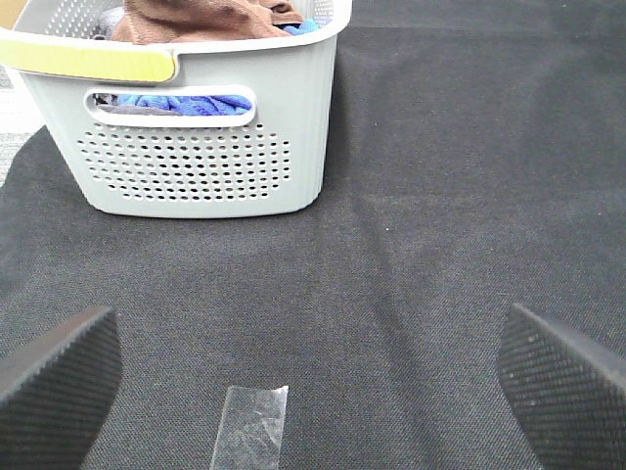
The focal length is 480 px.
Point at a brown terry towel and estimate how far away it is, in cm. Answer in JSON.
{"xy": [151, 22], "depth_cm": 49.9}
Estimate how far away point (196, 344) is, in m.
0.390
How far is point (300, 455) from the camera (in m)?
0.337
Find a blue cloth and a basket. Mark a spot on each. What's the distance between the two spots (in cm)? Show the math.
Blue cloth: pixel (229, 105), depth: about 40.8 cm
Basket: pixel (255, 162), depth: about 40.9 cm
Gap across the image: about 5.2 cm
Depth gap = 40.9 - 40.8 = 0.1 cm
Distance = sqrt(gap across the image^2 + depth gap^2) = sqrt(5.2^2 + 0.1^2) = 5.2 cm
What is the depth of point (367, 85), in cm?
62.4
